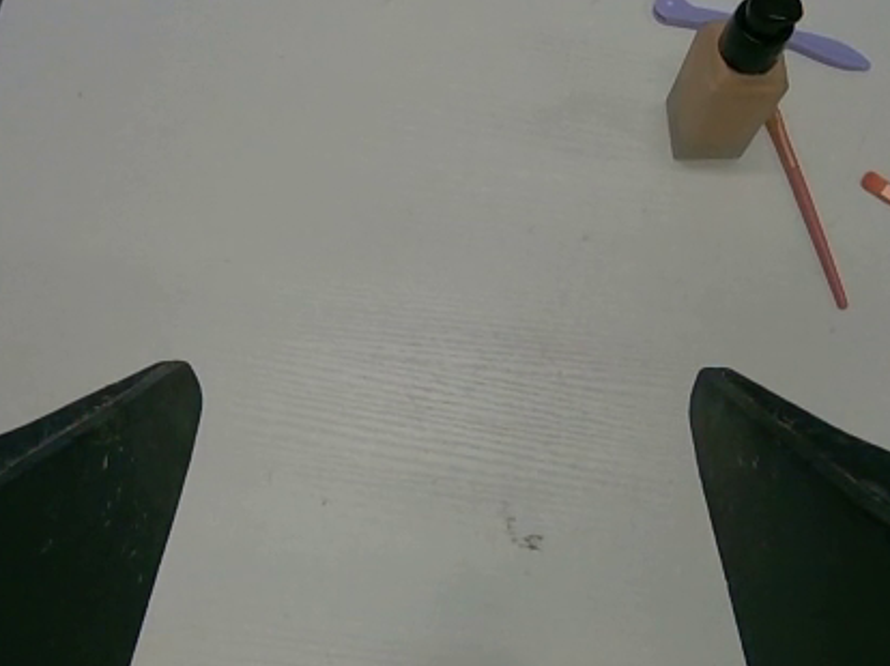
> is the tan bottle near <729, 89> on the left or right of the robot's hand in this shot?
right
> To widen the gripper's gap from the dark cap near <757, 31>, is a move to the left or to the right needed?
left
